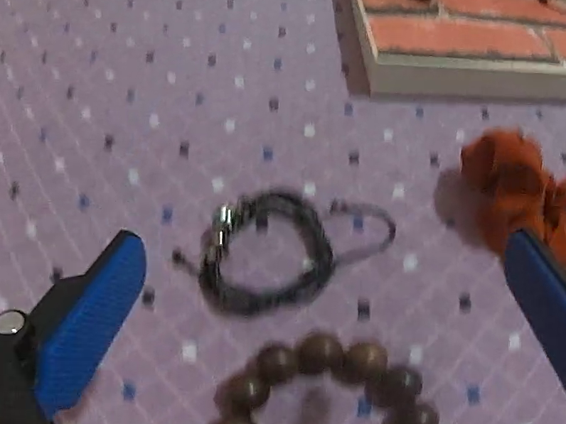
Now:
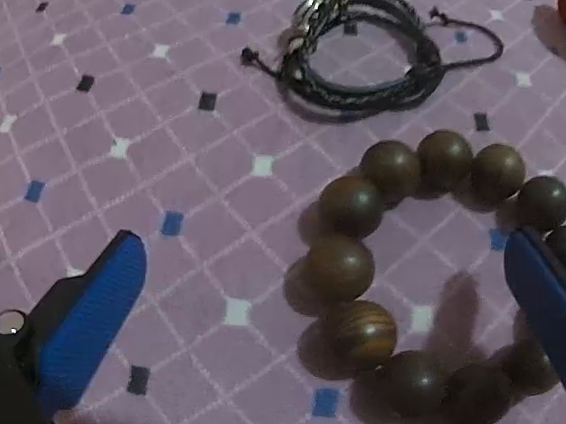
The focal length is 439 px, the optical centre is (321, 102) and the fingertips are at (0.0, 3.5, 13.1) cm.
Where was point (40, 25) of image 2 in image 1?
[15, 210]
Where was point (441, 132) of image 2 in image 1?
[317, 336]
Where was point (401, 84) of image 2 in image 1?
[295, 285]
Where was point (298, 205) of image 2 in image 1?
[214, 382]
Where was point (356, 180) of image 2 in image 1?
[249, 376]
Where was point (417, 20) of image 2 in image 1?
[315, 220]
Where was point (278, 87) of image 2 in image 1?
[200, 286]
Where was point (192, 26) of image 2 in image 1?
[134, 224]
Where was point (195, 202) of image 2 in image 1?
[144, 376]
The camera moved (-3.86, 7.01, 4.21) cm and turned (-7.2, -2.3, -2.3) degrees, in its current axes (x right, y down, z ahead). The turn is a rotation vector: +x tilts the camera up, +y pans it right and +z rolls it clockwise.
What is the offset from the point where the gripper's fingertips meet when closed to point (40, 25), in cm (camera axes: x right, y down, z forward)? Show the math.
Same point in image 1: (15, 210)
Lens distortion: too large to triangulate
Depth ≈ 18.6 cm
Right of the camera ≈ -14.1 cm
Down from the camera ≈ -3.9 cm
Offset = (right, down, depth) - fingertips = (-14.1, -3.9, 18.6) - (0.0, 3.5, 13.1) = (-14.1, -7.4, 5.5) cm
Between the fingers? no
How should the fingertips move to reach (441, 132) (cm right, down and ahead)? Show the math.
Same point in image 1: (317, 336)
Lens distortion: too large to triangulate
Depth ≈ 14.4 cm
Right of the camera = (x - centre x) * depth / focal length = (441 - 321) * 14.4 / 439 = 3.9 cm
Down from the camera = (y - centre y) * depth / focal length = (132 - 102) * 14.4 / 439 = 1.0 cm
Offset = (right, down, depth) - fingertips = (3.9, 1.0, 14.4) - (0.0, 3.5, 13.1) = (3.9, -2.5, 1.3) cm
Between the fingers? no
